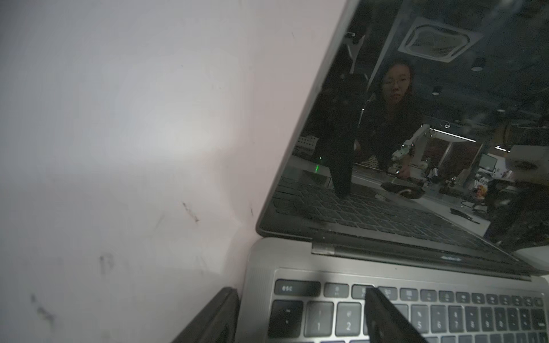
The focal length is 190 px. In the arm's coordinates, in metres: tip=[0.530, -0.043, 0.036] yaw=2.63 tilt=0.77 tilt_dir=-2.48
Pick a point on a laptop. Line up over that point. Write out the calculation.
Laptop: at (307, 274)
Where the gripper would land: (277, 281)
Error right in the image ~ 0.018 m
Error up in the image ~ 0.002 m
Image right, in the arm's axes = (cos(yaw), sin(yaw)) = (cos(2.63), sin(2.63)) = (-0.872, 0.490)
Image up, in the arm's axes = (-sin(yaw), cos(yaw)) = (-0.490, -0.872)
Move = error right * image right + error up * image up = 0.018 * (-0.872, 0.490) + 0.002 * (-0.490, -0.872) = (-0.017, 0.007) m
Goal = tip + move = (0.530, -0.043) + (-0.017, 0.007) = (0.513, -0.036) m
Length of the move = sqrt((-0.017)**2 + 0.007**2) = 0.018 m
Lined up before moving (within 0.02 m)? 0.018 < 0.02, so yes
